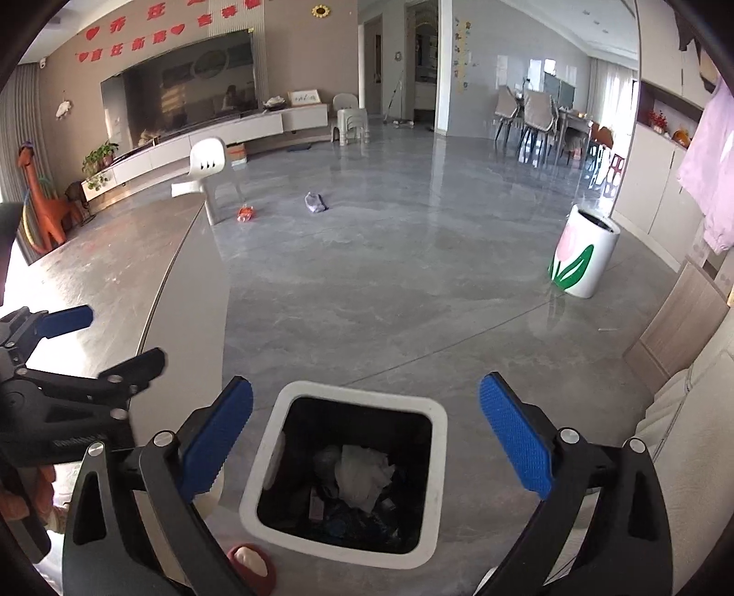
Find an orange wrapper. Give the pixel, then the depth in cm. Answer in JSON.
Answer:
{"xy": [246, 213], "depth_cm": 129.8}

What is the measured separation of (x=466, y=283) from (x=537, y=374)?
40.6cm

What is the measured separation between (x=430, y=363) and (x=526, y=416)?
0.641 m

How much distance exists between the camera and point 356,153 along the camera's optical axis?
7.303 ft

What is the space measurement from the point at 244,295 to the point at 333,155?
1830 millimetres

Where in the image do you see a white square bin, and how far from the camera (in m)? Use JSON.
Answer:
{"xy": [436, 415], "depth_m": 0.303}

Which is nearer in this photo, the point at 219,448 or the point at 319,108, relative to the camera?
the point at 219,448

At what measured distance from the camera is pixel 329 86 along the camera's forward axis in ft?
7.399

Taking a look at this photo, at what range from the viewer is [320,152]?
229.4cm

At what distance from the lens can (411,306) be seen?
33.35 inches

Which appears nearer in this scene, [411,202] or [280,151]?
[411,202]

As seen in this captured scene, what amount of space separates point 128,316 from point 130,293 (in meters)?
0.053

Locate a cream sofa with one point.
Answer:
(688, 436)

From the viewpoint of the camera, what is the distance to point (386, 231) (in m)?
1.186

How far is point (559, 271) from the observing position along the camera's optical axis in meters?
0.888

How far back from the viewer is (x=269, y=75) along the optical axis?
195.0 cm

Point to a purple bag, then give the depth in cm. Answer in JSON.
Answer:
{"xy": [316, 202], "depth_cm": 137.8}

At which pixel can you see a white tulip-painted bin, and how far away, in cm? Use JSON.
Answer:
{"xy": [583, 252], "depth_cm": 76.6}

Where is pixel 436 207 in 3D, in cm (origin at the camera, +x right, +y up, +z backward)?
(36.5, 49.4, -137.7)

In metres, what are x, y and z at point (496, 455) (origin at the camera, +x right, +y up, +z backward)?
(0.286, -0.335, -0.505)

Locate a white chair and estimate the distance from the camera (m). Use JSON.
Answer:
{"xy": [209, 165], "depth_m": 1.289}

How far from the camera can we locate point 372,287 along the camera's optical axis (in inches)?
36.08
